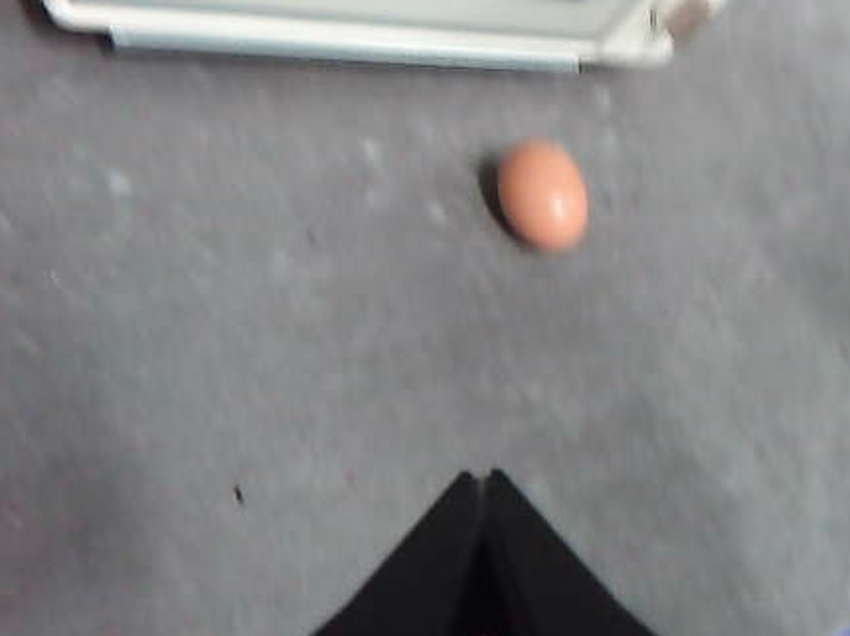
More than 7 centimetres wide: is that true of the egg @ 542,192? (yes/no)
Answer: no
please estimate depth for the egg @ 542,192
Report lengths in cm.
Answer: 44.6 centimetres
